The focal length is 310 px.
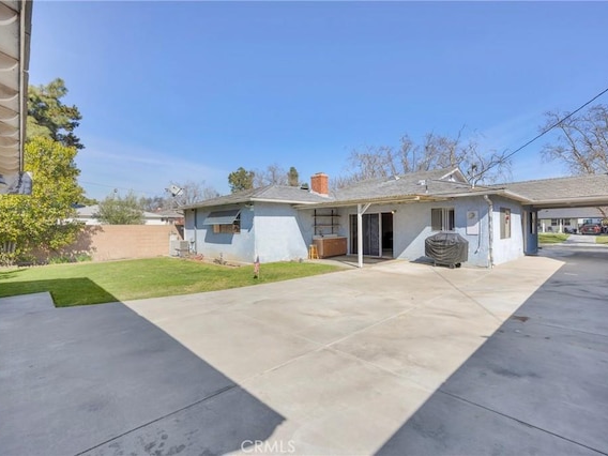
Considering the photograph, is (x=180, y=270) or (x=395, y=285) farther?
(x=180, y=270)

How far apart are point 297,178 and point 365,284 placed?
35.2 meters

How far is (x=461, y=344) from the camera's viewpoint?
439 centimetres

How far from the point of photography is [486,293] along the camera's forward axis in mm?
7609

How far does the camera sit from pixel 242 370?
3708 mm

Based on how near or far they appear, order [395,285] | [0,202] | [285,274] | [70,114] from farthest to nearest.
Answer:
[70,114], [0,202], [285,274], [395,285]

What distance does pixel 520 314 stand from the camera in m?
5.82

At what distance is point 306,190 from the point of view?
18.4 meters

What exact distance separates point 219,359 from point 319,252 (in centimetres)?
1225

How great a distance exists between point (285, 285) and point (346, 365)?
18.4 ft

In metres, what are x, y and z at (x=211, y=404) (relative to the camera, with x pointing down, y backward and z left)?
(1.70, -3.00, 0.89)

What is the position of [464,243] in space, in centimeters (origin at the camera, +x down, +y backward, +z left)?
(62, -1213, -644)

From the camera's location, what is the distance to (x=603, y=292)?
7.57 m

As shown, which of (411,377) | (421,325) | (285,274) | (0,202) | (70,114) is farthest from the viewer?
(70,114)

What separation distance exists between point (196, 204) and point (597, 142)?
35.3m

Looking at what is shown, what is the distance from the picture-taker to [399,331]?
4.99 meters

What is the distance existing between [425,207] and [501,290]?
6367 millimetres

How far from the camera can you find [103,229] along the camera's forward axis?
59.2ft

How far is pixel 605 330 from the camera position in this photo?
487 centimetres

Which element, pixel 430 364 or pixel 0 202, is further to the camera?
pixel 0 202

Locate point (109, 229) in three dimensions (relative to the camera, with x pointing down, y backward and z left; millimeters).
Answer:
(83, -18266, 11290)

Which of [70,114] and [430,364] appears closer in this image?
[430,364]

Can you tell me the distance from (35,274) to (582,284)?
1897 cm
